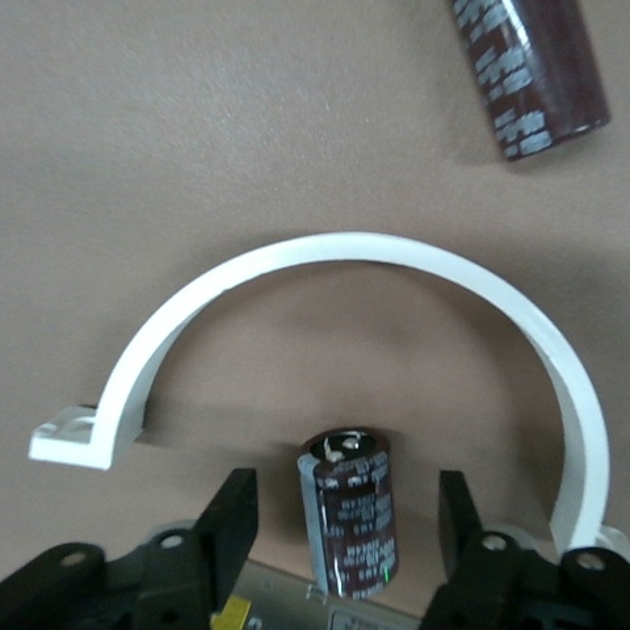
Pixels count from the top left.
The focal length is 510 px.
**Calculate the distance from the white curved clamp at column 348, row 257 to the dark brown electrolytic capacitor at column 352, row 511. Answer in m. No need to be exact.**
Estimated: 0.08 meters.

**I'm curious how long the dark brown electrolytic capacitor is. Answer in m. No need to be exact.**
Around 0.05 meters long.

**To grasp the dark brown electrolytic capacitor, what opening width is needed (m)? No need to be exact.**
My estimate is 0.03 meters.

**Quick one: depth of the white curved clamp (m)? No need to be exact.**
The camera is 0.14 meters from the white curved clamp.

